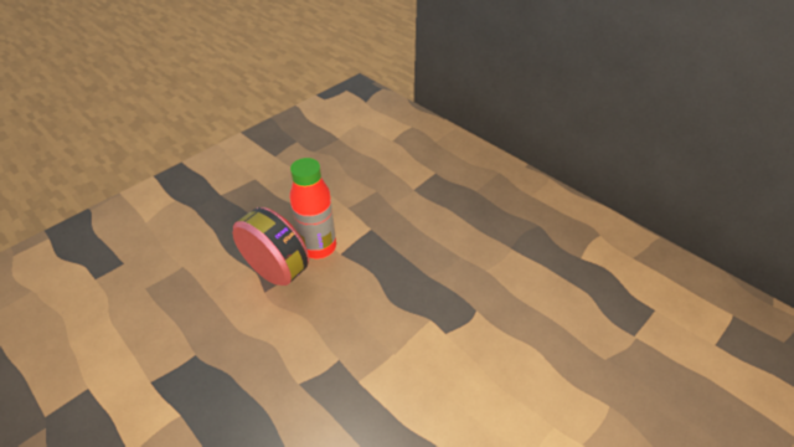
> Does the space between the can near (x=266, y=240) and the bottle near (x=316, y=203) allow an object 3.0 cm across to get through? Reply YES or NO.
NO.
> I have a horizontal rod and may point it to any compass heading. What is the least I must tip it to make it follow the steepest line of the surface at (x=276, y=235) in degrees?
30 deg.
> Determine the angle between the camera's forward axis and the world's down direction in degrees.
43 deg.
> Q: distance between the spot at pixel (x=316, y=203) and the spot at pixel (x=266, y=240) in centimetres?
6.5 cm.
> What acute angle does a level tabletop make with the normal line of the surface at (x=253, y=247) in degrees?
0 deg.
